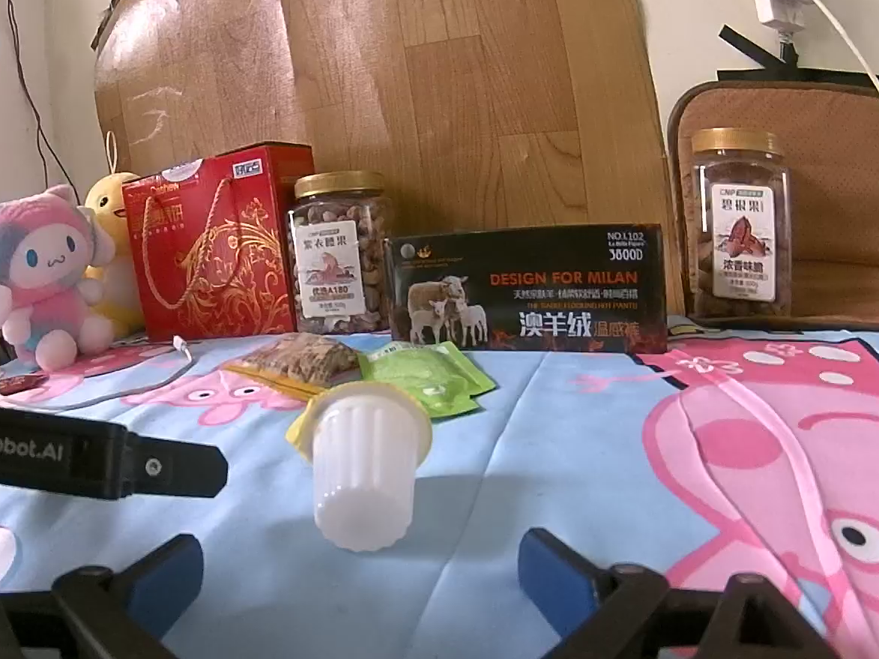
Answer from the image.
width of the white cup? 3.2 centimeters
Which is further into the scene, the white cup or the green pouch at column 437, row 375? The green pouch
